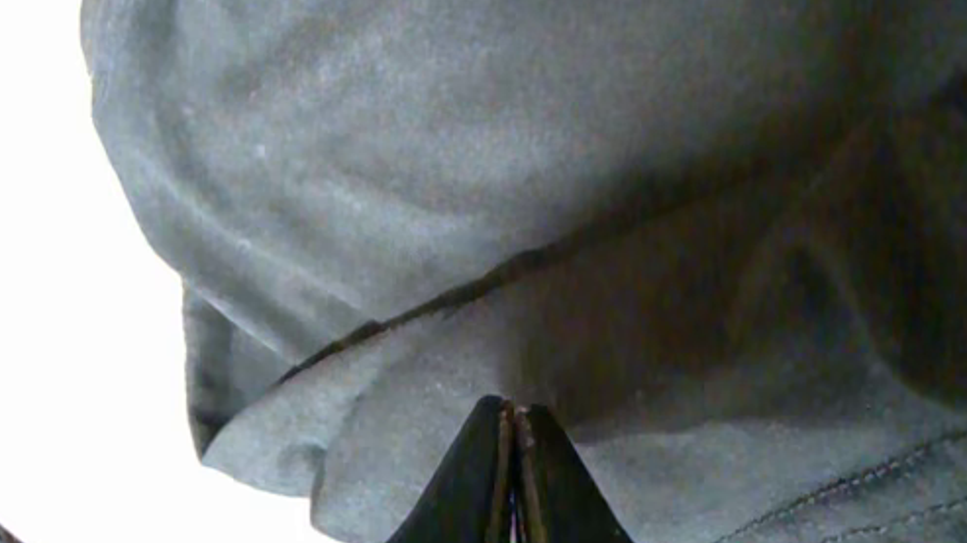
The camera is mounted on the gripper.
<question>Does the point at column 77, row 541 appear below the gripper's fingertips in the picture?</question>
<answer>Yes.</answer>
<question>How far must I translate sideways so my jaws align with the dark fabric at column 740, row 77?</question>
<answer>Right by 34 millimeters.</answer>
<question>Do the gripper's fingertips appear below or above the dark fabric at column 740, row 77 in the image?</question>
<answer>Below.</answer>
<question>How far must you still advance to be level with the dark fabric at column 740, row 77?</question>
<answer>Around 23 millimeters.</answer>
